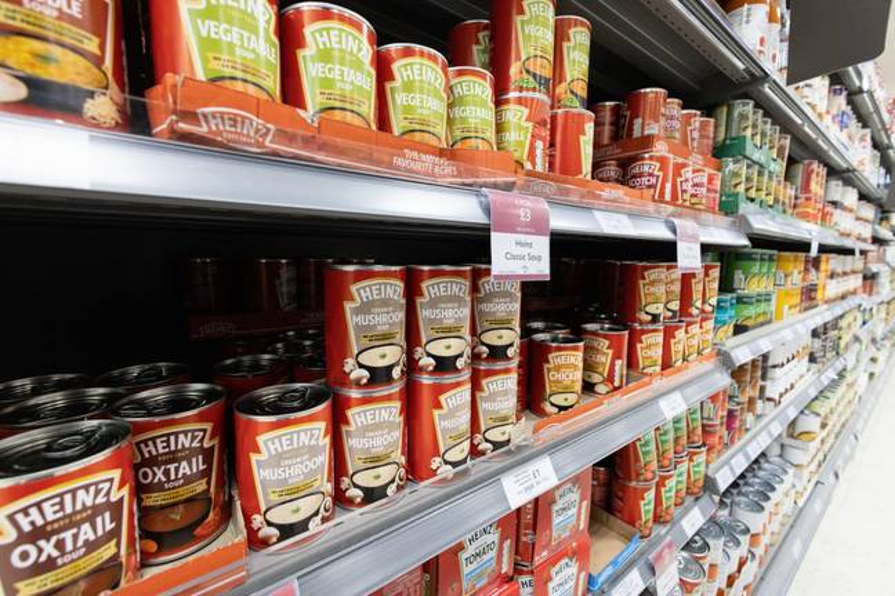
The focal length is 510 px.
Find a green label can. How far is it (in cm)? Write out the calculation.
Pixel: (471, 108)
Opposite edges: (468, 66), (473, 148)
Size in the image = √((473 − 468)² + (148 − 66)²) = 82 px
Physical size ≈ 10.4 cm
Distance = focal length × physical size ÷ size in the image = 510 × 10.4 ÷ 82 = 64.7 cm
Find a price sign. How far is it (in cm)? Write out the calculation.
Pixel: (520, 236)
Opposite edges: (513, 193), (526, 280)
Size in the image = √((526 − 513)² + (280 − 193)²) = 88 px
Physical size ≈ 10.6 cm
Distance = focal length × physical size ÷ size in the image = 510 × 10.6 ÷ 88 = 61.4 cm
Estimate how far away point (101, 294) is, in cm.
82.3
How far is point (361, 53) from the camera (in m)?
0.53
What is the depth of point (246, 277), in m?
0.87
